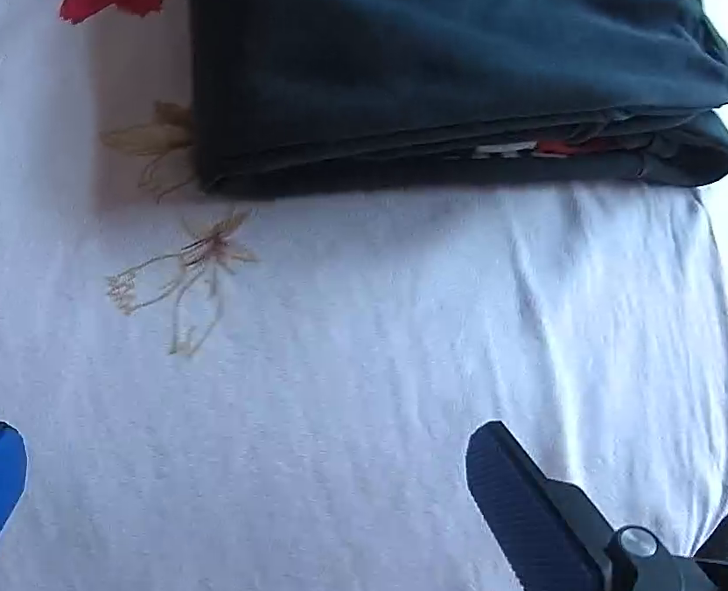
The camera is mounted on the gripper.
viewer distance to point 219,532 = 6 in.
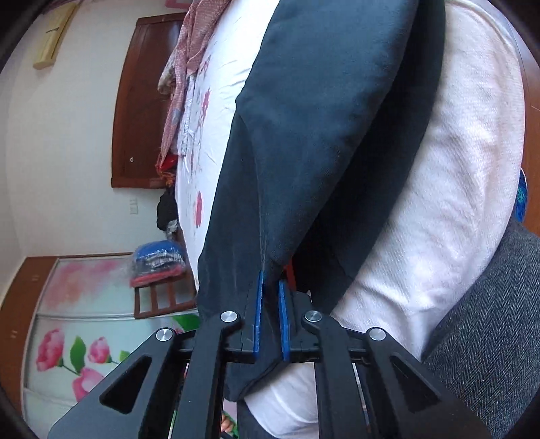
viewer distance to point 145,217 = 72 in.
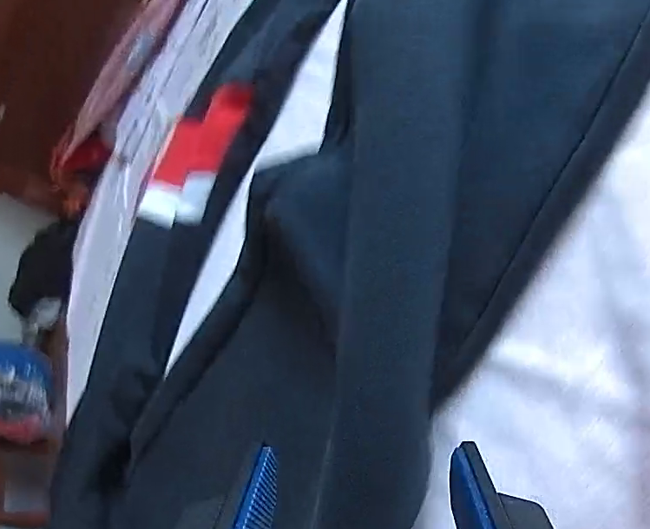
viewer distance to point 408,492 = 6 in.
